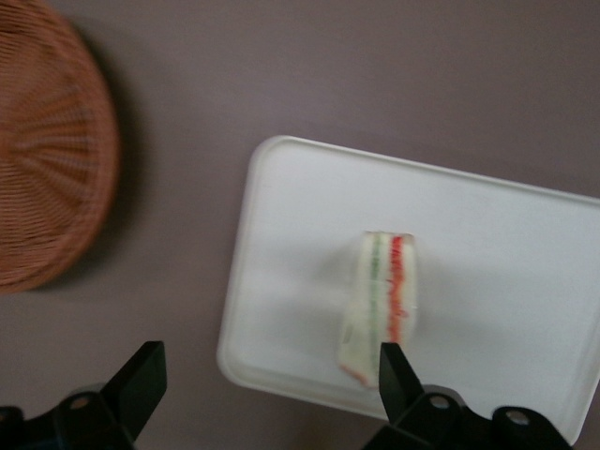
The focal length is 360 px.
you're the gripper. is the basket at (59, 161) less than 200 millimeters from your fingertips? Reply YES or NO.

NO

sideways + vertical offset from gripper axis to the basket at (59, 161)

left 236 millimeters, then up 86 millimeters

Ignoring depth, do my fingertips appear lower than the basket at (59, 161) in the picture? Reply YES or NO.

YES

